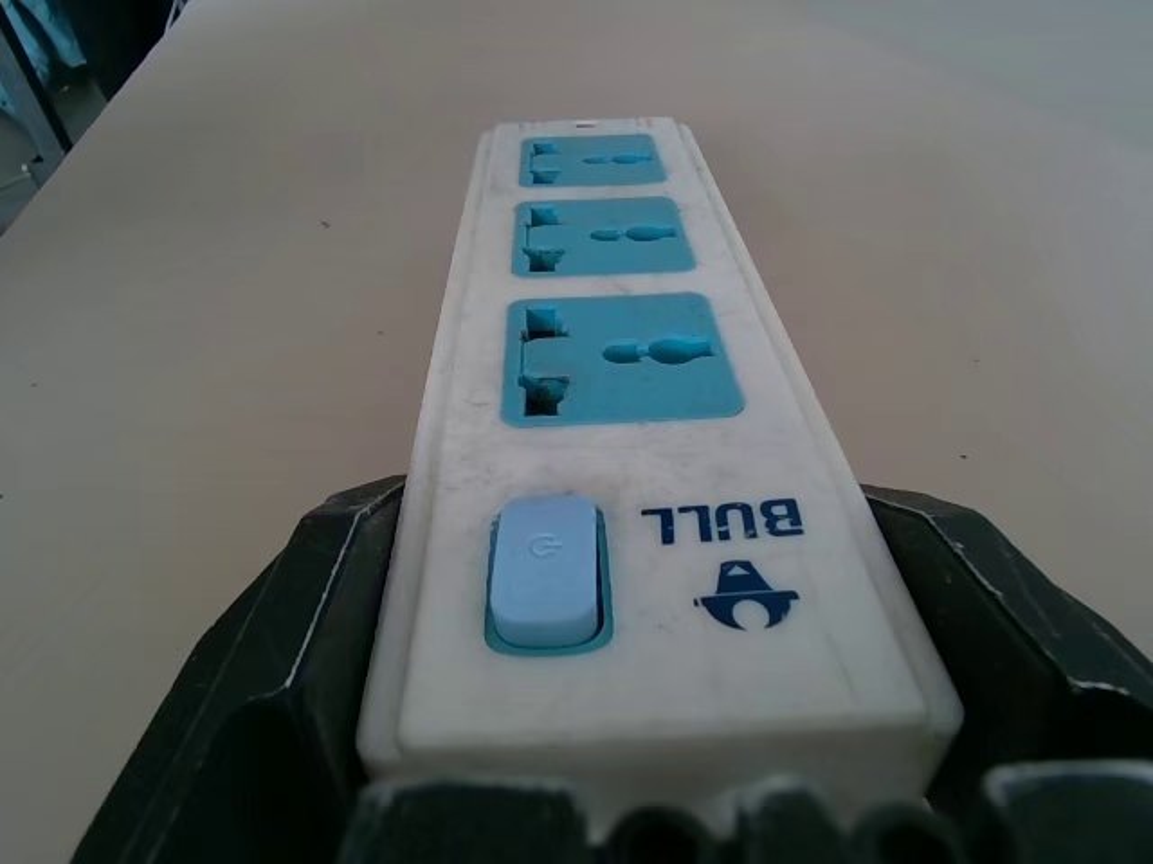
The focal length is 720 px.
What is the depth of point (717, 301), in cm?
11.8
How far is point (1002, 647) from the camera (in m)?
0.063
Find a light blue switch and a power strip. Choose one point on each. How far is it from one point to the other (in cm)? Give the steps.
Light blue switch: at (543, 589), depth ≈ 7.1 cm
Power strip: at (651, 607), depth ≈ 7.3 cm
Gap across the image ≈ 1.1 cm
Depth gap = 7.3 - 7.1 = 0.2 cm
Distance = √(gap across the image² + depth gap²) = √(1.1² + 0.2²) = 1.1 cm
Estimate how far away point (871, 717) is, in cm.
6.3
